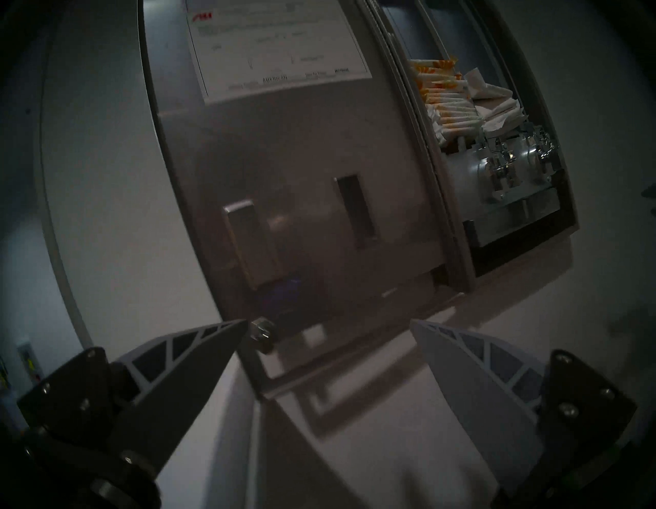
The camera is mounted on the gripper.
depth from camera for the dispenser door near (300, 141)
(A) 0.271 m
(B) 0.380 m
A
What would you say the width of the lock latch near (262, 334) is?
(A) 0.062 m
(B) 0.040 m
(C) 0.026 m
C
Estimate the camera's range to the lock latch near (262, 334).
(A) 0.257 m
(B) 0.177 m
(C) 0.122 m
A
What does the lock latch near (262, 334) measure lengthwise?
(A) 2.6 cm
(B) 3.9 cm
B
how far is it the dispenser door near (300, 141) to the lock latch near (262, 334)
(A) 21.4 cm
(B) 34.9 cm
A
